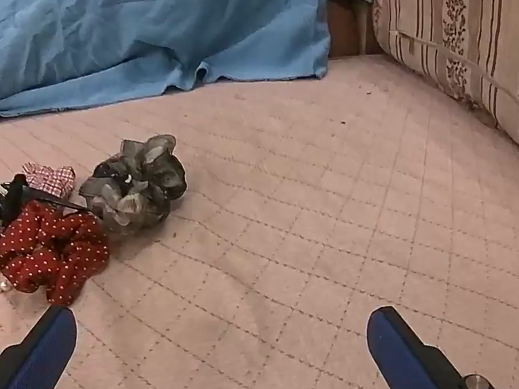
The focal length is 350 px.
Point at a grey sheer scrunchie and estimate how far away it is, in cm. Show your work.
Location: (131, 189)
Edges: (102, 221), (173, 149)
Apparent span = sqrt((173 - 102)**2 + (221 - 149)**2) = 101 px
Real span ~ 9.1 cm
Depth = focal length * real span / apparent span = 350 * 9.1 / 101 = 31.5 cm
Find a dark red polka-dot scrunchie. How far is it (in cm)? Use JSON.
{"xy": [52, 251], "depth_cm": 24.5}
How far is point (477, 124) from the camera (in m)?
0.418
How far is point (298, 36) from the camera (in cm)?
56.5
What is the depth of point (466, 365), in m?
0.173
